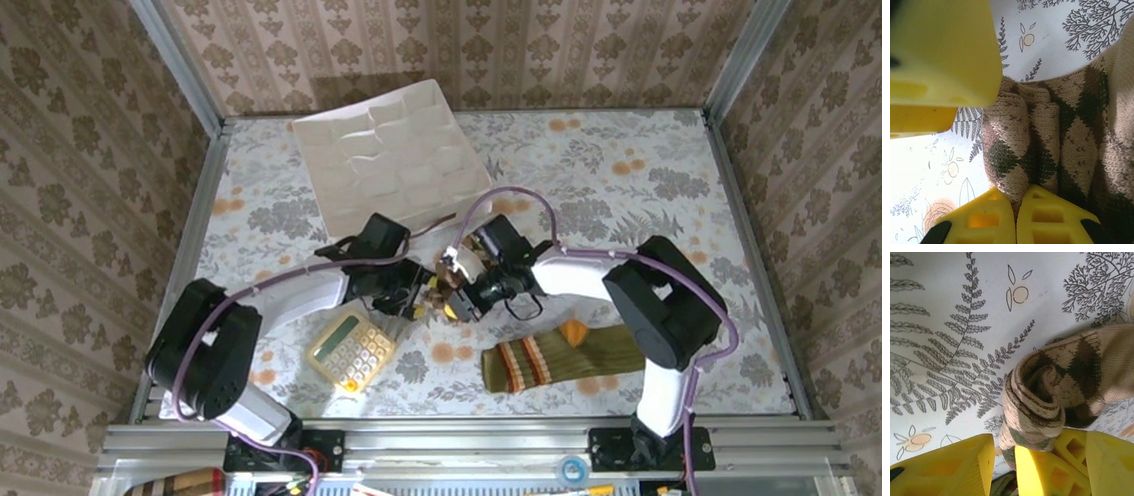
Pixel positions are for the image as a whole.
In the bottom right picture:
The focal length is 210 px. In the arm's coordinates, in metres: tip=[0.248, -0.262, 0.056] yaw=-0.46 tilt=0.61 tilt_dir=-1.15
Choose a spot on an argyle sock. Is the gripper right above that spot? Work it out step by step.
Argyle sock: at (1089, 370)
Spot straight below the gripper: (1027, 419)
Error right in the image ~ 0.047 m
Error up in the image ~ -0.003 m
Image right, in the arm's axes = (cos(yaw), sin(yaw)) = (cos(-0.46), sin(-0.46)) = (0.896, -0.444)
Image up, in the arm's axes = (-sin(yaw), cos(yaw)) = (0.444, 0.896)
Move = error right * image right + error up * image up = 0.047 * (0.896, -0.444) + (-0.003) * (0.444, 0.896) = (0.041, -0.024) m
New position = tip + move = (0.248, -0.262) + (0.041, -0.024) = (0.289, -0.286) m
Length of the move = sqrt(0.041**2 + (-0.024)**2) = 0.048 m
Lined up (within 0.02 m)? 0.048 >= 0.02, so no
